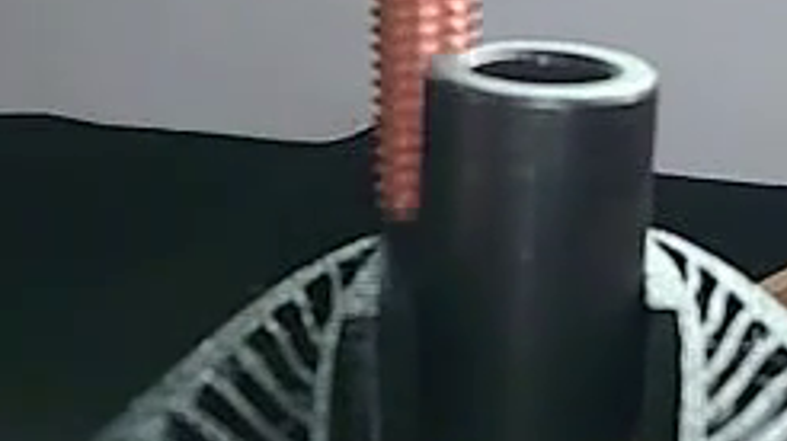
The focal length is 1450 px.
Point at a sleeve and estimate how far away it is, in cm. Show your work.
Pixel: (535, 244)
Endpoints: (389, 280), (641, 292)
Size in pixels = √((641 - 389)² + (292 - 280)²) = 252 px
Physical size ≈ 2.2 cm
Depth = focal length × physical size / size in pixels = 1450 × 2.2 / 252 = 12.7 cm
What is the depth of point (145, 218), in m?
0.57
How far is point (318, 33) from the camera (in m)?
0.59
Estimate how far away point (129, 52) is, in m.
0.64
